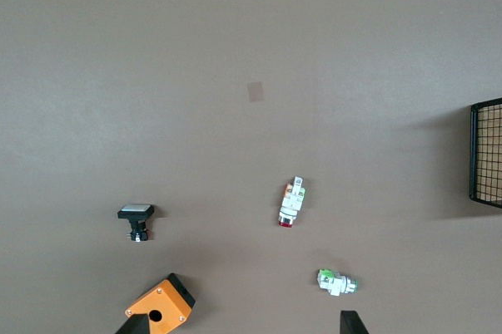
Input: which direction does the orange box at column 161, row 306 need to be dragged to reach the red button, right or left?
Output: Right
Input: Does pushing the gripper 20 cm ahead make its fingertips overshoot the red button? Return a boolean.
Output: False
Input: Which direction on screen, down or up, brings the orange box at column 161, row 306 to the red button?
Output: Up
